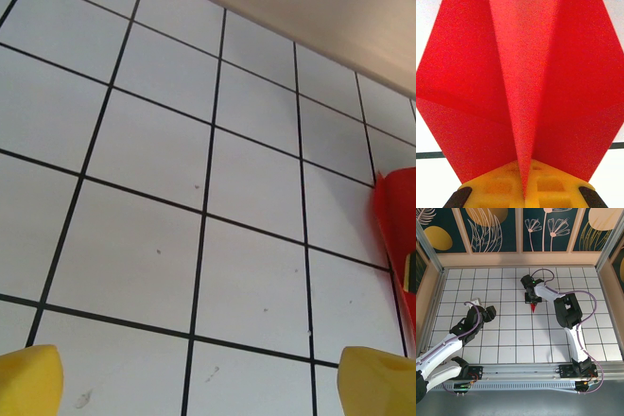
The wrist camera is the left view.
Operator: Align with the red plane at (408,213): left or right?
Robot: Right.
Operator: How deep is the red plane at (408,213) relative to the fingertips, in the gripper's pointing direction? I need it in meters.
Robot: ~0.277 m.
